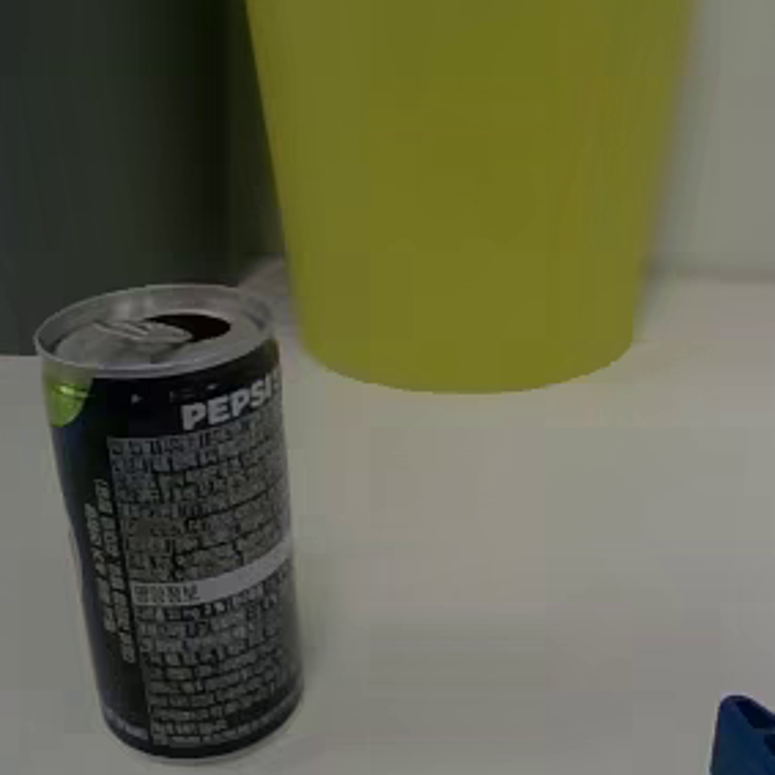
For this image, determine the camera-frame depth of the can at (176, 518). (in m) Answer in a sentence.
The can at (176, 518) has a depth from the camera of 0.226m.
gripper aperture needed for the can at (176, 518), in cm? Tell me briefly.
The width across the can at (176, 518) works out to 4.8cm.
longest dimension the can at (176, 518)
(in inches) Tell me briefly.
Measured end to end, the can at (176, 518) is approximately 4.4in.
